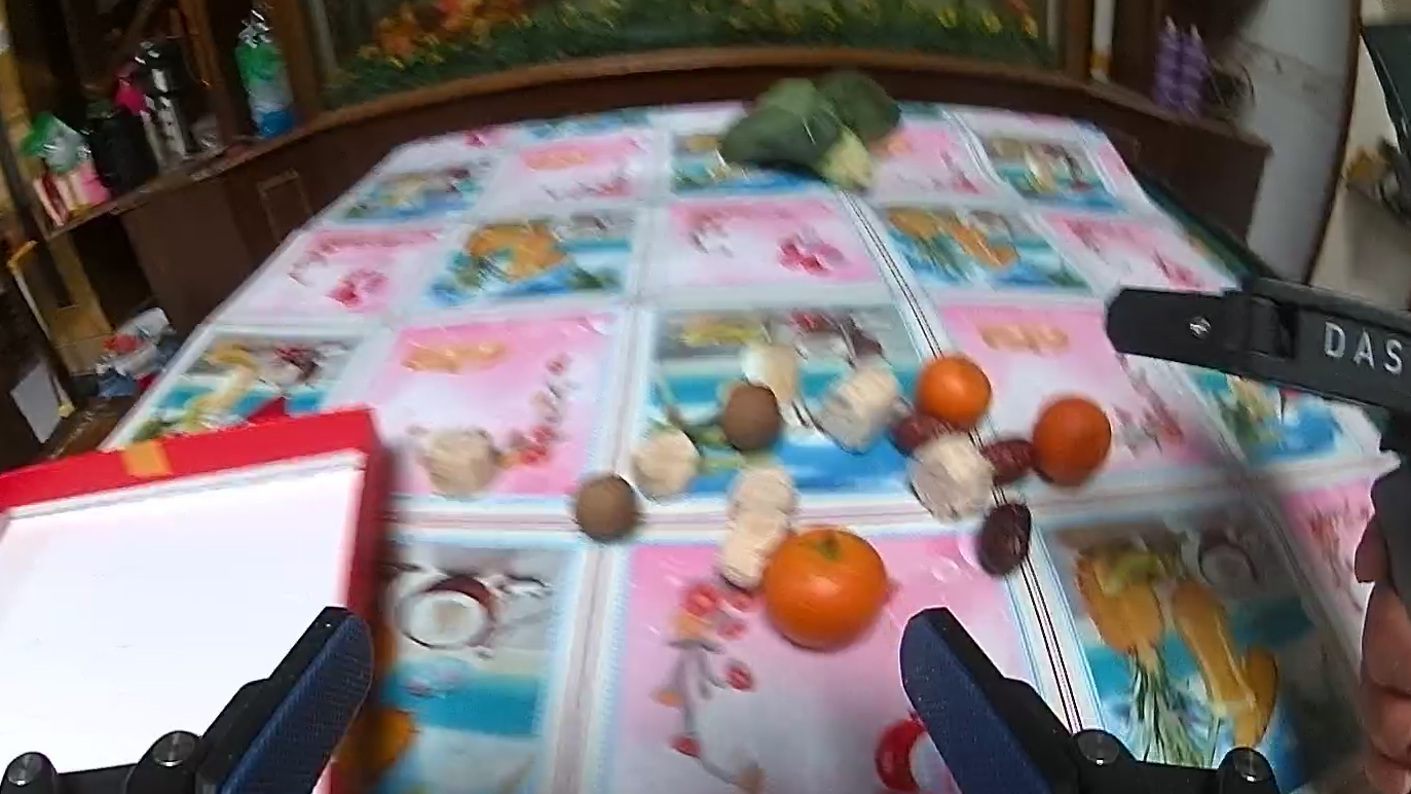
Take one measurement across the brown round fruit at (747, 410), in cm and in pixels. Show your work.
Real size ≈ 2.4 cm
Edges: (742, 384), (757, 450)
Size in pixels = sqrt((757 - 742)^2 + (450 - 384)^2) = 68 px
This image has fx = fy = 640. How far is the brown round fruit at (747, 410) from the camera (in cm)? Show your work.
Distance = focal length * real size / size in pixels = 640 * 2.4 / 68 = 22.6 cm
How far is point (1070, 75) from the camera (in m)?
1.009
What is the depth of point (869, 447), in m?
0.225
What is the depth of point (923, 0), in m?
1.041
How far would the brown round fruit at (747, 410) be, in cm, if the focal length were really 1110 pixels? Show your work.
Distance = focal length * real size / size in pixels = 1110 * 2.4 / 68 = 39.2 cm
